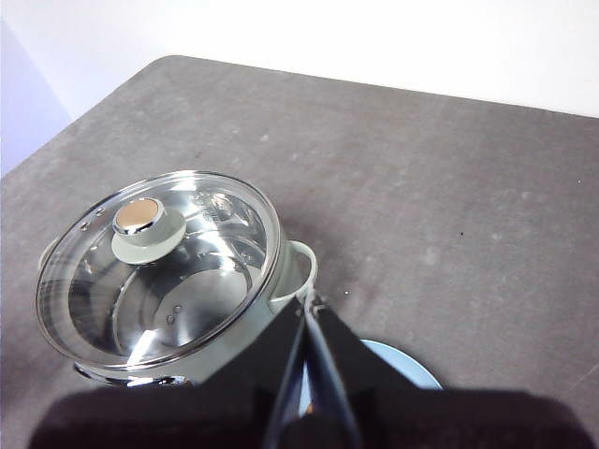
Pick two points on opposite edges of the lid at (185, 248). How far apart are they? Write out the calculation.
Real size ≈ 23.8 cm
Endpoints: (53, 343), (261, 194)
Size in the image = √((261 - 53)² + (343 - 194)²) = 256 px
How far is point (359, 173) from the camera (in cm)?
65.2
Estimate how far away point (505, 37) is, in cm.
63.5
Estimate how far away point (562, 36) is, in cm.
59.6
